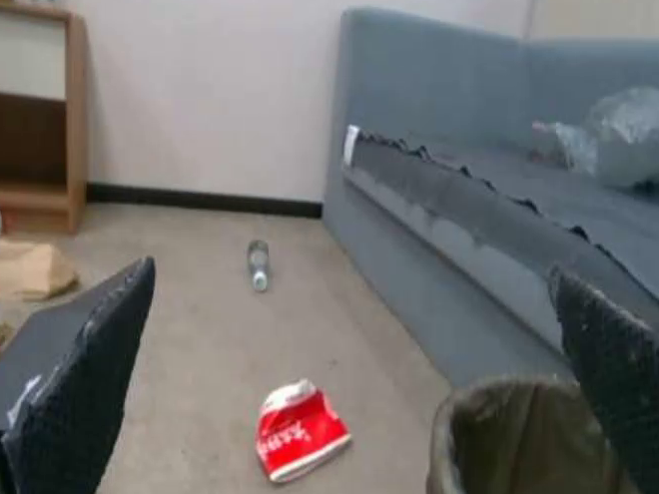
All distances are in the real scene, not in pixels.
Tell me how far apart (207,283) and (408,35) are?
0.863m

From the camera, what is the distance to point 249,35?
151.5 cm

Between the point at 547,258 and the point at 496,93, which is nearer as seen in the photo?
the point at 547,258

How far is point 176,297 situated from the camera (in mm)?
1030

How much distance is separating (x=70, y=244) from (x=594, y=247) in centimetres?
110.0

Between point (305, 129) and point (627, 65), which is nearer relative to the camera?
point (627, 65)

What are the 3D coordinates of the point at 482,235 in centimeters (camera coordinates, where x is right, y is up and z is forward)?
(24.9, 1.4, 82.3)

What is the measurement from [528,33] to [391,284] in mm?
1063

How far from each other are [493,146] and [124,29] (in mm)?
1169

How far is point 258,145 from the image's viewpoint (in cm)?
161.4

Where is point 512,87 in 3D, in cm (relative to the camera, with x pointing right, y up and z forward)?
(58.8, 38.5, 163.9)

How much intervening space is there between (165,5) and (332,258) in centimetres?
74.3

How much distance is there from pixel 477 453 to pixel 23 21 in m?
1.169

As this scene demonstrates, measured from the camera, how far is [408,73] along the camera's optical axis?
5.096 feet

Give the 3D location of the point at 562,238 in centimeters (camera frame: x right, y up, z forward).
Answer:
(31.0, 0.8, 67.7)

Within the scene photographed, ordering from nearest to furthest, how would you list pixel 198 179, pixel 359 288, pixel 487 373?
pixel 487 373 < pixel 359 288 < pixel 198 179

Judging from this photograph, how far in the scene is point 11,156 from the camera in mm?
1308

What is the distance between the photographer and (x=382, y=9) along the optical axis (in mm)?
1524

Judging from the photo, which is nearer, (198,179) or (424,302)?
(424,302)

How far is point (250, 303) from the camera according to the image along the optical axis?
108.1 centimetres

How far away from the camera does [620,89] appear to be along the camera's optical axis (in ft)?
4.261

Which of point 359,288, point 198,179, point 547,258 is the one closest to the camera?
point 547,258

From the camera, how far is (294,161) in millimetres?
1670
